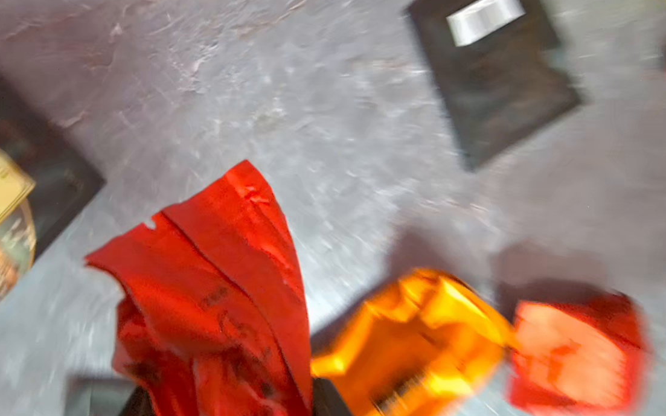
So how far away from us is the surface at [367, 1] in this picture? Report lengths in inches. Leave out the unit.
8.2

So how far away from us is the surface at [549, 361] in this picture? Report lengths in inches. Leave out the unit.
9.7

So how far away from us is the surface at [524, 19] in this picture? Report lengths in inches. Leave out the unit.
9.6

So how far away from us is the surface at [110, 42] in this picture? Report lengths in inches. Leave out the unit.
6.2

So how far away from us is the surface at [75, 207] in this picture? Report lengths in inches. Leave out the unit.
6.2

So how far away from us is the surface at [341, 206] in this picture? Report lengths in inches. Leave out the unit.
8.5

